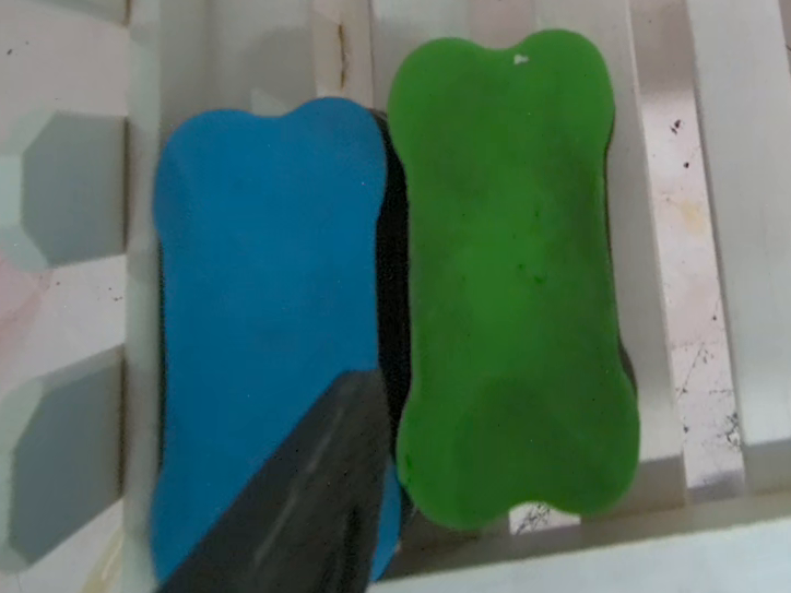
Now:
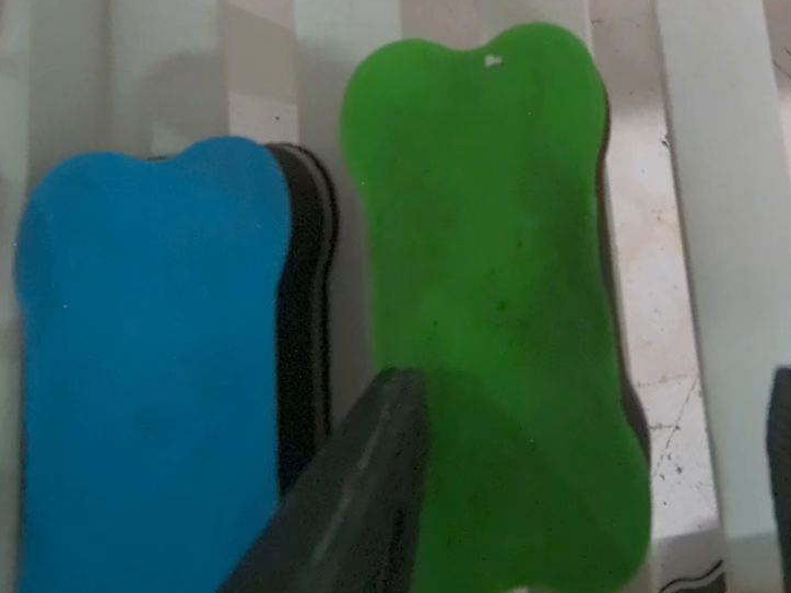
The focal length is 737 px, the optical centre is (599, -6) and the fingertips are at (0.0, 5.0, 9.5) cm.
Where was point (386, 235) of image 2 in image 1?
[423, 202]
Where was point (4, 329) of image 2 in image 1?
[144, 257]
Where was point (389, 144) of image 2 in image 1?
[428, 127]
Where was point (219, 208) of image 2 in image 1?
[327, 156]
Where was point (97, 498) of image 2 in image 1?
[228, 394]
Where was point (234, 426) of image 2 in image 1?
[341, 336]
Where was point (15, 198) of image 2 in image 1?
[150, 147]
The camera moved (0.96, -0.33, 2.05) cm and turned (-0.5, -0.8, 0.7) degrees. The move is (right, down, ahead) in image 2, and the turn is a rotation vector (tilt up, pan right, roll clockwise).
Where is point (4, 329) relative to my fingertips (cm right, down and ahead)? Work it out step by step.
In image 1: (144, 257)
Lens distortion: small
Without the rotation = (144, 257) rotated by (0.5, 0.8, -0.7) degrees = (163, 253)
Shift in x = 163 - 4 = 159 px
Pixels from centre = 163 - 599 = -436 px
Depth = (focal length × move right - pixels from centre × move ahead) / shift = (737 × 0.96 - (-436) × 2.05) / 159 = (707.52 - (-893.8)) / 159 = 1601.32 / 159 = 10.1 cm
Right of the camera ≈ -8.2 cm
Down from the camera ≈ 4.3 cm
From the fingertips = (right, down, depth) - fingertips = (-8.2, 4.3, 10.1) - (0.0, 5.0, 9.5) = (-8.2, -0.7, 0.6) cm
Between the fingers? no
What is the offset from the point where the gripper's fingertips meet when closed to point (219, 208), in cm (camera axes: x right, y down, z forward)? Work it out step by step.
In image 1: (327, 156)
Lens distortion: small
Without the rotation = (327, 156) rotated by (0.5, 0.8, -0.7) degrees = (341, 152)
Shift in x = 341 - 219 = 122 px
Pixels from centre = 341 - 599 = -258 px
Depth = (focal length × move right - pixels from centre × move ahead) / shift = (737 × 0.96 - (-258) × 2.05) / 122 = (707.52 - (-528.9)) / 122 = 1236.42 / 122 = 10.1 cm
Right of the camera ≈ -5.2 cm
Down from the camera ≈ 2.8 cm
From the fingertips = (right, down, depth) - fingertips = (-5.2, 2.8, 10.1) - (0.0, 5.0, 9.5) = (-5.2, -2.2, 0.6) cm
Between the fingers? no
